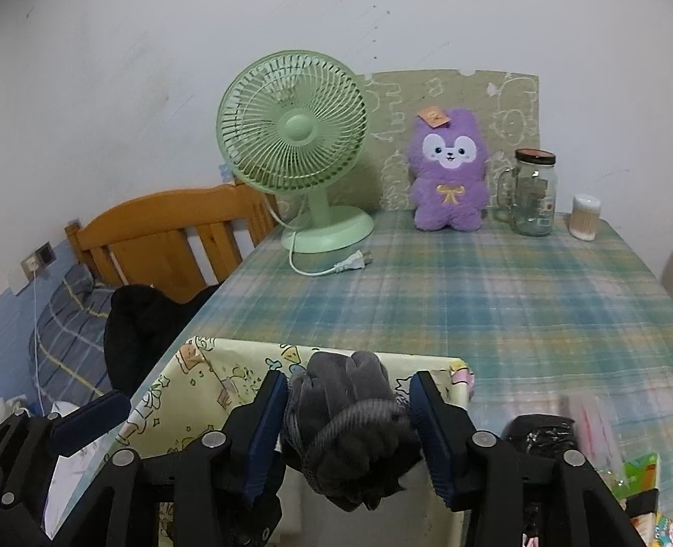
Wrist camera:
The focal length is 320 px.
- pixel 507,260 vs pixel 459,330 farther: pixel 507,260
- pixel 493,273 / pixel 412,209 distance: 10.6 in
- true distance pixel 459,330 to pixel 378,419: 10.0 in
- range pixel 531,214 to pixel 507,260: 4.6 in
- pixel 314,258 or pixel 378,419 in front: pixel 378,419
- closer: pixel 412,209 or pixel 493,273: pixel 493,273
